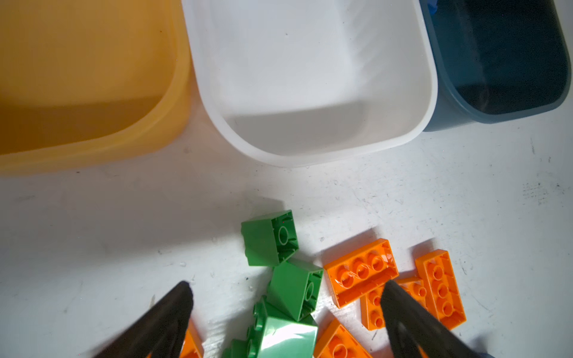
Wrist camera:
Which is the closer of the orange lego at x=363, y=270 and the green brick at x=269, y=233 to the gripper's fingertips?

green brick

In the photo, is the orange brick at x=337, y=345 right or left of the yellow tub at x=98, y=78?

right

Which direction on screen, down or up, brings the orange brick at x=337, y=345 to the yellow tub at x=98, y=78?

up

